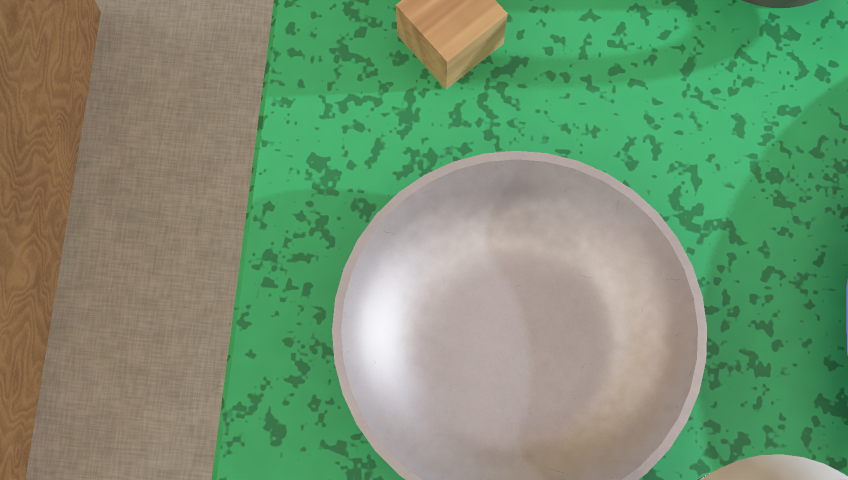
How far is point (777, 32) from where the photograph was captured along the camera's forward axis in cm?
53.5

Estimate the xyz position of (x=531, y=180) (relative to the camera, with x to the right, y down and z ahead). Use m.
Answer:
(0.037, -0.020, 0.503)

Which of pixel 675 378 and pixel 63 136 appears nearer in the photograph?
pixel 675 378

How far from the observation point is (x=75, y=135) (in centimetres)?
142.6

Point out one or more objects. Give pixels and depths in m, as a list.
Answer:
- block (451, 34): 0.506 m

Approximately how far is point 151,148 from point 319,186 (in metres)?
0.953

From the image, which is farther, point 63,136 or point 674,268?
point 63,136

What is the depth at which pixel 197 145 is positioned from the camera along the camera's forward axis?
4.735 feet

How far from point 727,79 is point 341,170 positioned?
0.469 feet

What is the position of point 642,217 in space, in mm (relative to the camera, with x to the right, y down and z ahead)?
(73, -8, 494)

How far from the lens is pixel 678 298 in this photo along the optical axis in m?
0.491

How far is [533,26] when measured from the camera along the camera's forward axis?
536 mm

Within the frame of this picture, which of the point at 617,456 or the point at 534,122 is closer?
the point at 617,456

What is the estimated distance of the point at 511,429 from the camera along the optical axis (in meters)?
0.495

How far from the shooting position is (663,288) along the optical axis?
495 millimetres

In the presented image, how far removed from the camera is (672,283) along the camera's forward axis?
1.615ft

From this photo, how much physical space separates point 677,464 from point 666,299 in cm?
5.6

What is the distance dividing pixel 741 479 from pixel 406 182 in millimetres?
208
